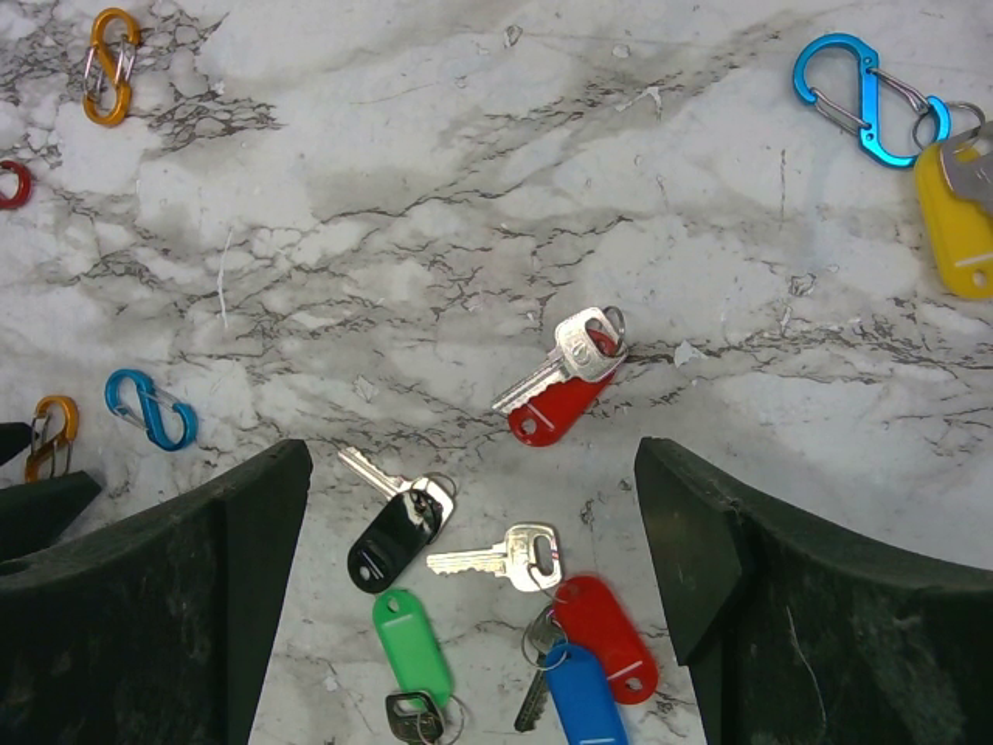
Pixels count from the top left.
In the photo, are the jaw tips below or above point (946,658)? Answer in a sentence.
The jaw tips appear above point (946,658) in the photo.
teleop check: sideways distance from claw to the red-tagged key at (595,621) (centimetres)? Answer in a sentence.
The arm's lateral step to align the jaws with the red-tagged key at (595,621) is 4.0 cm to the right.
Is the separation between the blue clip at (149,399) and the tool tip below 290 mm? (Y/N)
Y
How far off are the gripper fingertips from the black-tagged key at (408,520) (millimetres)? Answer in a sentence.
The gap between the jaw tips and the black-tagged key at (408,520) is about 97 mm.
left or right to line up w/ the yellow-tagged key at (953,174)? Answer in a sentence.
Relative to the gripper, the yellow-tagged key at (953,174) is on the right.
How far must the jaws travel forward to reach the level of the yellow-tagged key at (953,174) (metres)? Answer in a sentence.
Measured along the approach axis, the fingertips are short of the yellow-tagged key at (953,174) by 0.077 m.
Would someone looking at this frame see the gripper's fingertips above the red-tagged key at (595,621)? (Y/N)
Y.
